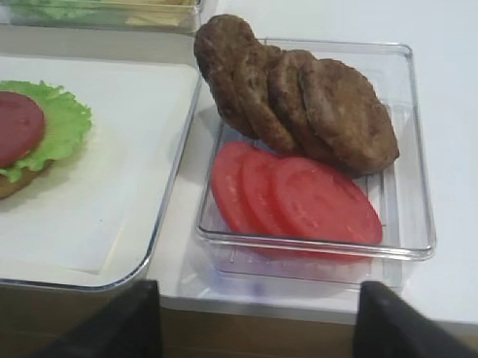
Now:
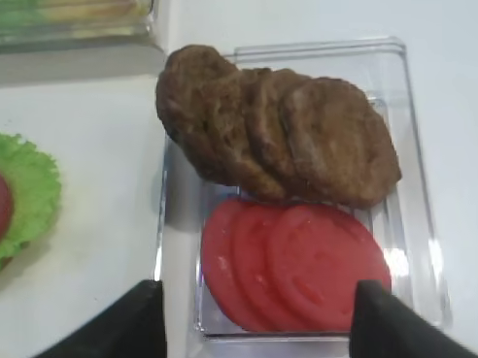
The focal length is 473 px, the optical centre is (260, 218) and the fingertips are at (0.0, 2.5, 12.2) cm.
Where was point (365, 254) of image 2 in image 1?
[360, 210]
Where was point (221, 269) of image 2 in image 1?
[228, 185]
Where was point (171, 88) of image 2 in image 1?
[210, 33]
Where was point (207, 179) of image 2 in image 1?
[226, 120]
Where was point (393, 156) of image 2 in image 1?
[393, 138]
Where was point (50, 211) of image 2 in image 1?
[77, 141]
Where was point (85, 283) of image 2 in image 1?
[95, 209]
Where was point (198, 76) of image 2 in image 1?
[233, 38]
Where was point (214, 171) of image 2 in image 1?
[233, 112]
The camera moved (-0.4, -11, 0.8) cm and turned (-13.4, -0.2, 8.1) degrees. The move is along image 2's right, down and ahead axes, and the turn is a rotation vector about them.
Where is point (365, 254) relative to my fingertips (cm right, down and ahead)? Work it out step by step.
In image 1: (360, 210)
Lens distortion: small
With the camera's turn undone = (360, 210) rotated by (13.4, 0.2, -8.1) degrees = (355, 82)
Shift in y = 82 - 254 = -172 px
Pixels from centre = 82 - 218 = -136 px
Depth = (focal length · move down - pixels from centre · move ahead) / shift = (473 · (-11) - (-136) · 0.8) / (-172) = (-5203 - (-108.8)) / (-172) = -5094.2 / (-172) = 29.6 cm
Right of the camera = (x - centre x) · depth / focal length = (365 - 260) · 29.6 / 473 = 6.6 cm
Down from the camera = (y - centre y) · depth / focal length = (254 - 218) · 29.6 / 473 = 2.3 cm
Offset = (right, down, depth) - fingertips = (6.6, 2.3, 29.6) - (0.0, 2.5, 12.2) = (6.6, -0.2, 17.4) cm
Between the fingers? no
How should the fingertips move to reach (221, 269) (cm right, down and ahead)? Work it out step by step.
In image 1: (228, 185)
Lens distortion: small
With the camera's turn undone = (228, 185) rotated by (13.4, 0.2, -8.1) degrees = (216, 75)
Shift in y = 75 - 269 = -194 px
Pixels from centre = 75 - 218 = -143 px
Depth = (focal length · move down - pixels from centre · move ahead) / shift = (473 · (-11) - (-143) · 0.8) / (-194) = (-5203 - (-114.4)) / (-194) = -5088.6 / (-194) = 26.2 cm
Right of the camera = (x - centre x) · depth / focal length = (221 - 260) · 26.2 / 473 = -2.2 cm
Down from the camera = (y - centre y) · depth / focal length = (269 - 218) · 26.2 / 473 = 2.8 cm
Offset = (right, down, depth) - fingertips = (-2.2, 2.8, 26.2) - (0.0, 2.5, 12.2) = (-2.2, 0.3, 14.0) cm
Between the fingers? no
